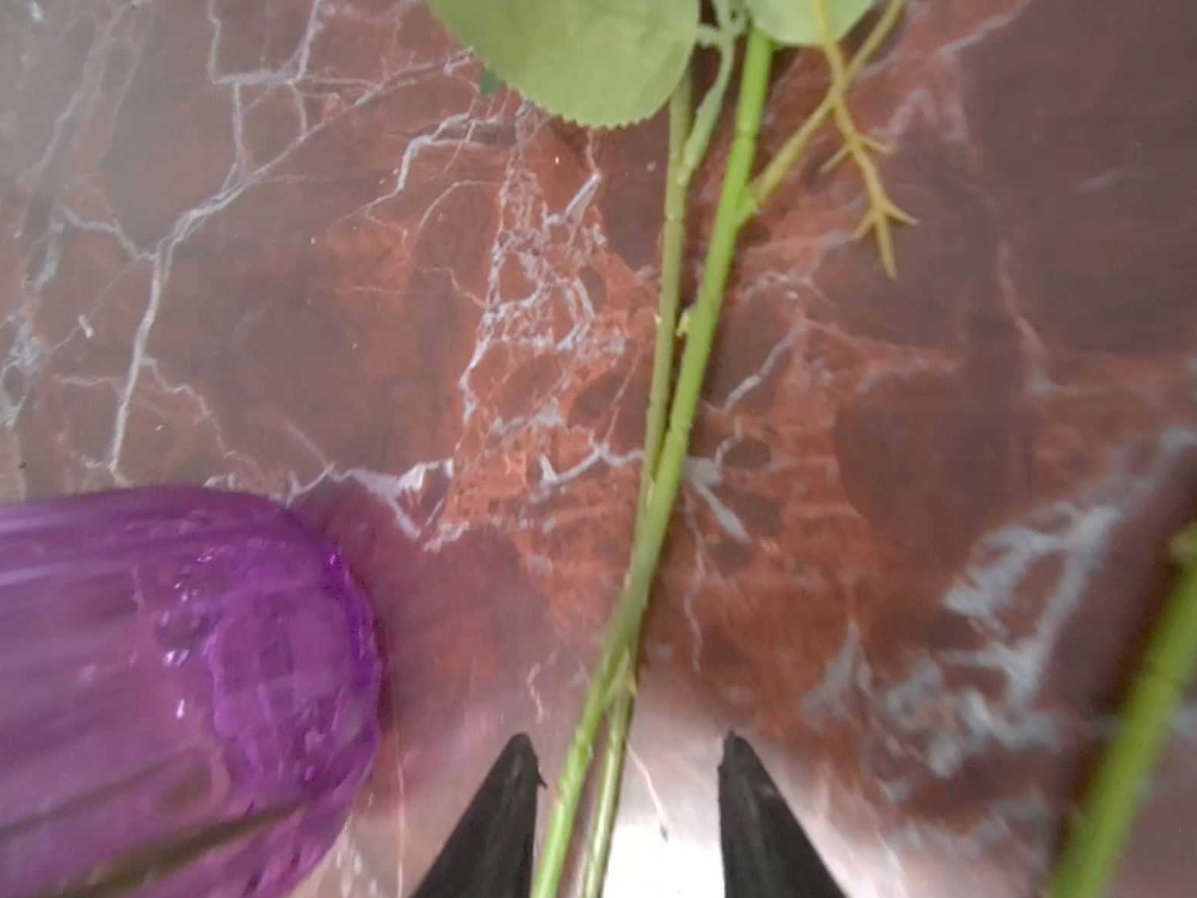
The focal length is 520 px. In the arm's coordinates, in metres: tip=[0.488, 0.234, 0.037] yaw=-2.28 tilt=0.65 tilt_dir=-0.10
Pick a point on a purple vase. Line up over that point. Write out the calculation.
Purple vase: at (141, 659)
Going straight down, the gripper lands at: (657, 708)
Offset right in the picture ≈ -0.082 m
Offset up in the picture ≈ 0.017 m
Picture right, in the arm's axes = (cos(yaw), sin(yaw)) = (cos(-2.28), sin(-2.28)) = (-0.651, -0.759)
Picture up, in the arm's axes = (-sin(yaw), cos(yaw)) = (0.759, -0.651)
Move = offset right * picture right + offset up * picture up = -0.082 * (-0.651, -0.759) + 0.017 * (0.759, -0.651) = (0.066, 0.051) m
New position = tip + move = (0.488, 0.234) + (0.066, 0.051) = (0.554, 0.285) m
Length of the move = sqrt(0.066^2 + 0.051^2) = 0.083 m
Lined up already (within 0.02 m)? 0.083 >= 0.02, so no
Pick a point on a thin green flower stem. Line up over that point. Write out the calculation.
Thin green flower stem: at (1158, 695)
Going straight down, the gripper lands at: (657, 708)
Offset right in the picture ≈ 0.086 m
Offset up in the picture ≈ 0.015 m
Picture right, in the arm's axes = (cos(yaw), sin(yaw)) = (cos(-2.28), sin(-2.28)) = (-0.651, -0.759)
Picture up, in the arm's axes = (-sin(yaw), cos(yaw)) = (0.759, -0.651)
Move = offset right * picture right + offset up * picture up = 0.086 * (-0.651, -0.759) + 0.015 * (0.759, -0.651) = (-0.045, -0.075) m
New position = tip + move = (0.488, 0.234) + (-0.045, -0.075) = (0.443, 0.159) m
Length of the move = sqrt((-0.045)^2 + (-0.075)^2) = 0.087 m
Lined up already (within 0.02 m)? 0.087 >= 0.02, so no
